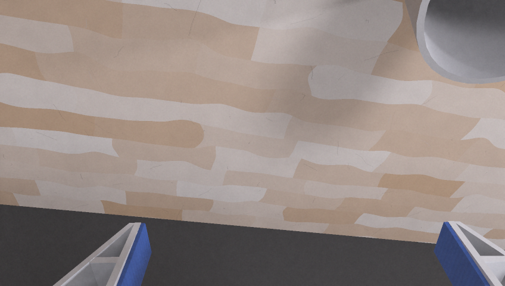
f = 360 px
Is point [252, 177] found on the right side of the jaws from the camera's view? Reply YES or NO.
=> NO
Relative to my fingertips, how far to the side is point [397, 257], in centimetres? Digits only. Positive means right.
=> 16.1
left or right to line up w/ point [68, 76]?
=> left
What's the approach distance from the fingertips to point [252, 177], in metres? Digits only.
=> 0.210
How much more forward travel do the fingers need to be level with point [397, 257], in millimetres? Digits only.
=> 227
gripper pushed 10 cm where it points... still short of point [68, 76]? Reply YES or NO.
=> YES
